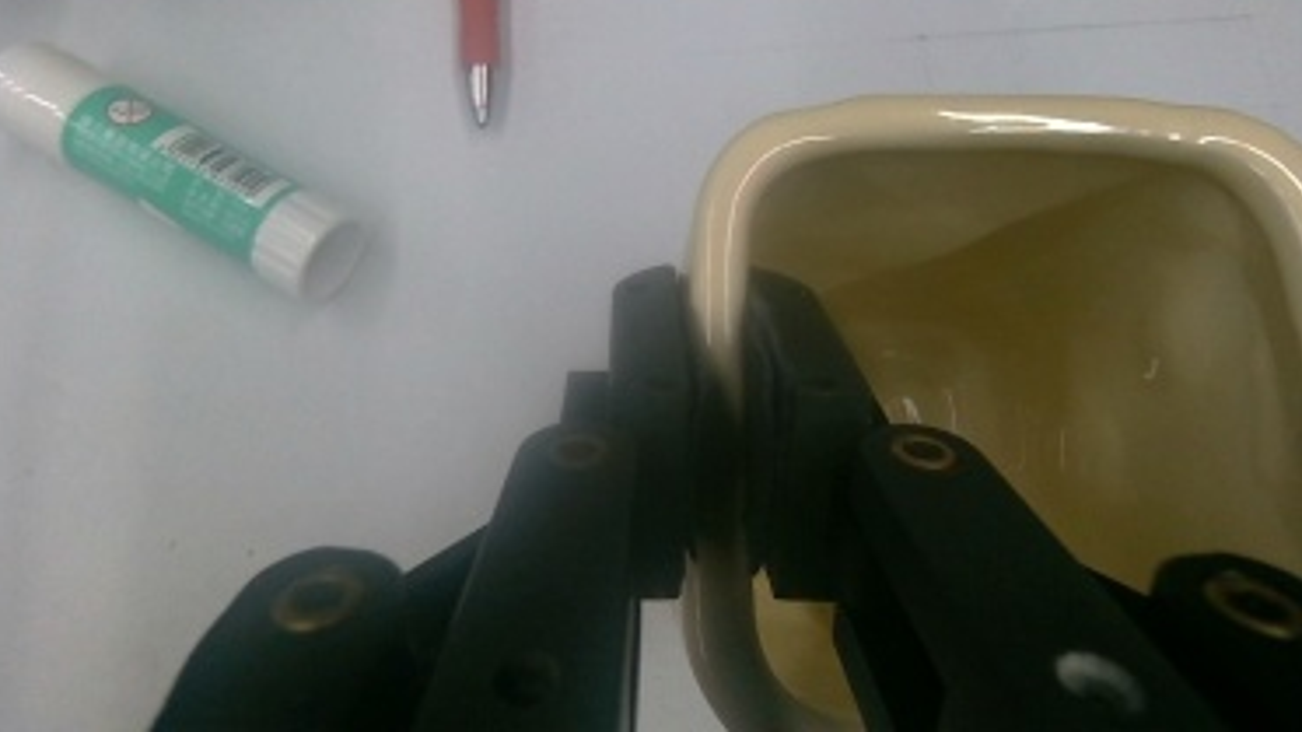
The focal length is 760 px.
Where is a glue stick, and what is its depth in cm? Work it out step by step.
Position in the image: (82, 117)
Endpoints: (147, 207), (192, 128)
Span in pixels = √((192 − 147)² + (207 − 128)²) = 91 px
Actual span ≈ 2.2 cm
Depth = focal length × actual span ÷ span in pixels = 760 × 2.2 ÷ 91 = 18.4 cm
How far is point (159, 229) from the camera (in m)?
0.203
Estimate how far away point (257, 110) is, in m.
0.212
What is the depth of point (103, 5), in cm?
21.8
